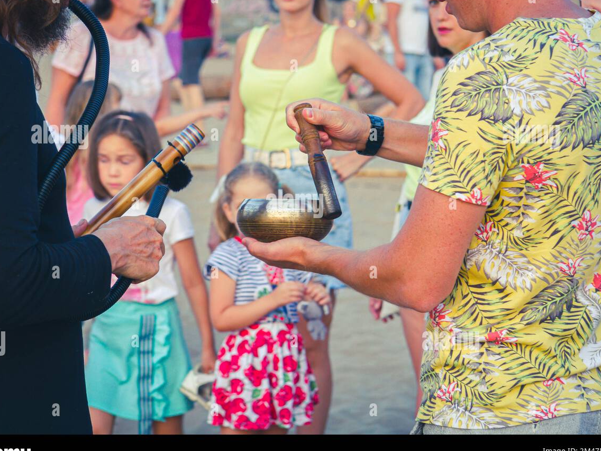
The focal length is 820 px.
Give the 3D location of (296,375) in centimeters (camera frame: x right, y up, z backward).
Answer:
(-2, -59, -320)

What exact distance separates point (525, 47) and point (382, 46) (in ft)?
42.0

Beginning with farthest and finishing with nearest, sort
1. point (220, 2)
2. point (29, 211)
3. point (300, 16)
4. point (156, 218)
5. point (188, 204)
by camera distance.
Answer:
point (220, 2) → point (188, 204) → point (300, 16) → point (156, 218) → point (29, 211)

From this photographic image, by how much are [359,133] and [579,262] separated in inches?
28.2

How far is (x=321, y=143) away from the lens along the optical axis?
221 cm

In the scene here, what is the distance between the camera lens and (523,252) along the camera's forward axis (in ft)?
5.39

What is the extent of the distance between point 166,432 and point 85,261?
197 centimetres

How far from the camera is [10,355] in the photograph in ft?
5.19

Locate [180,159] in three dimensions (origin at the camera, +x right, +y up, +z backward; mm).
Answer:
(-299, 165, -2028)

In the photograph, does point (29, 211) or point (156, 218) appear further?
point (156, 218)

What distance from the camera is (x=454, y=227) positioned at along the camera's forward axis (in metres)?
1.57

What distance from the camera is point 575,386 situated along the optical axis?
1.66 meters

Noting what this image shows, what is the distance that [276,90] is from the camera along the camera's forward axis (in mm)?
3720

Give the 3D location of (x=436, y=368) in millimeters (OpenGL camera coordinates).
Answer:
(292, -307, -1752)

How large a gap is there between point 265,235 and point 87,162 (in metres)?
1.79

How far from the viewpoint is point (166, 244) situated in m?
3.55

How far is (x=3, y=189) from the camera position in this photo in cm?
141

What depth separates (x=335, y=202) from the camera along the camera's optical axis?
6.23 ft

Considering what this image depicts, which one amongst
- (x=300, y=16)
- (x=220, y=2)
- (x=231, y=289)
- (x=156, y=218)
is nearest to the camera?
(x=156, y=218)

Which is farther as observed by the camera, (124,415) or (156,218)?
(124,415)

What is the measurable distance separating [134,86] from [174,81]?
29.9 feet

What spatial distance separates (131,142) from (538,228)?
2.28 m

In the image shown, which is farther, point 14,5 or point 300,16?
point 300,16
